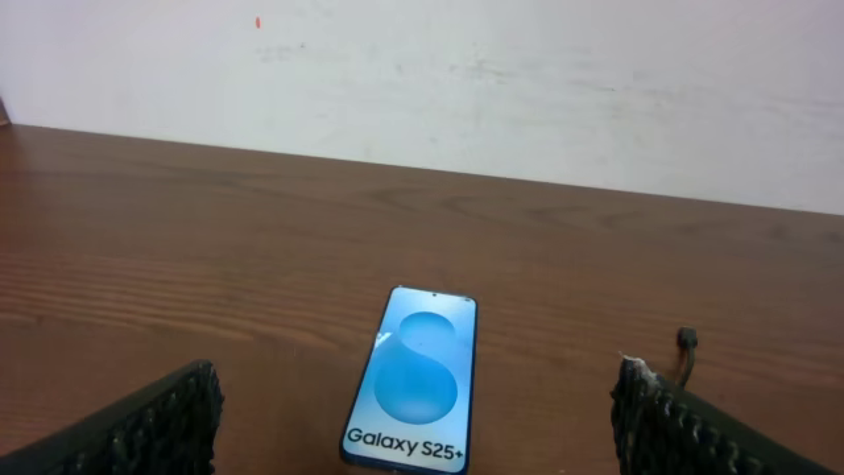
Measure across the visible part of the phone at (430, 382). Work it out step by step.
Real size ≈ 7.3 cm
Opposite edges: (363, 373), (472, 388)
Size in pixels = √((472 − 363)² + (388 − 373)²) = 110 px
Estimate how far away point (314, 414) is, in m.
0.265
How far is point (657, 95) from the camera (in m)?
0.563
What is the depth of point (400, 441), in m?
0.247
